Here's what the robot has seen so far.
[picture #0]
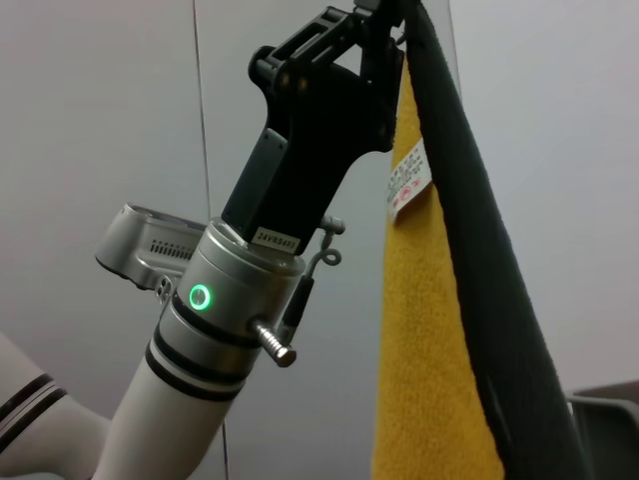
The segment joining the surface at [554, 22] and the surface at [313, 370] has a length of 53.7 centimetres.
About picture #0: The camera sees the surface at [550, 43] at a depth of 78.1 centimetres.
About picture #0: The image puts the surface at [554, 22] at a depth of 77.3 centimetres.
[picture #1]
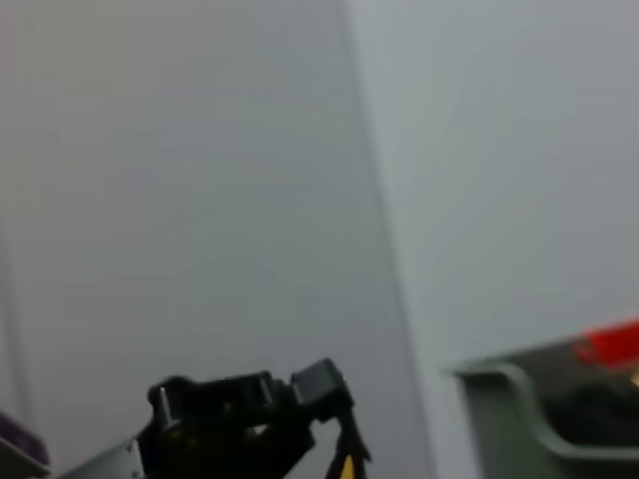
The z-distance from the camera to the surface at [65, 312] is 81.1 centimetres.
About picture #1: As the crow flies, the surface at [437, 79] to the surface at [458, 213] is 13.9 centimetres.
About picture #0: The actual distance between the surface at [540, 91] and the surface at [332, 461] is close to 54.2 centimetres.
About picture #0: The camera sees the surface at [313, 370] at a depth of 77.0 centimetres.
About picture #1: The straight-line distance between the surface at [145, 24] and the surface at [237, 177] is 17.3 centimetres.
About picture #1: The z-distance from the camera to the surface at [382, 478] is 90.6 centimetres.
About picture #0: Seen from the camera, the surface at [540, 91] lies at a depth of 79.9 centimetres.
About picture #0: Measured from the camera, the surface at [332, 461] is 74.8 centimetres away.
